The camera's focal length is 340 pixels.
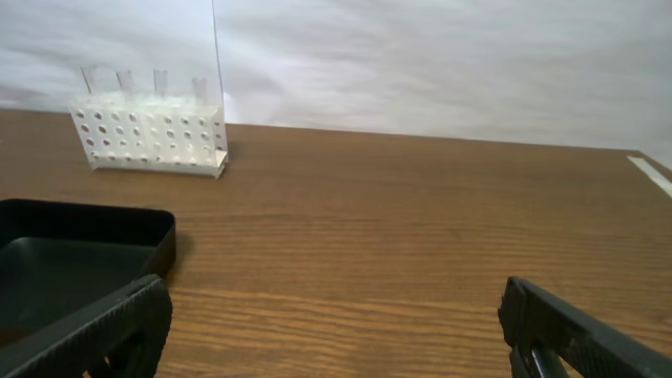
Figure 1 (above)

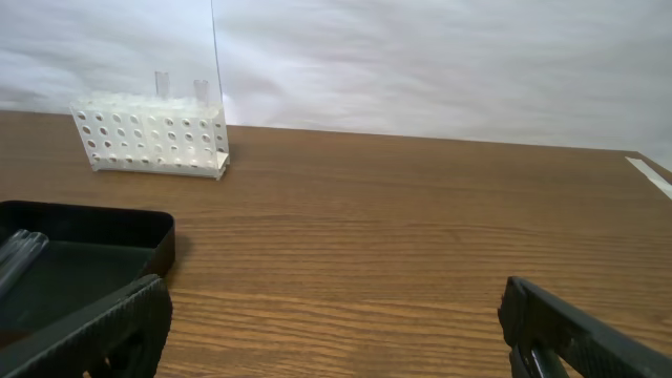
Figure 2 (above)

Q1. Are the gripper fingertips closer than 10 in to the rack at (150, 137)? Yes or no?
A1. No

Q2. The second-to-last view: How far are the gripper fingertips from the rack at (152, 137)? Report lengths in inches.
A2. 16.8 in

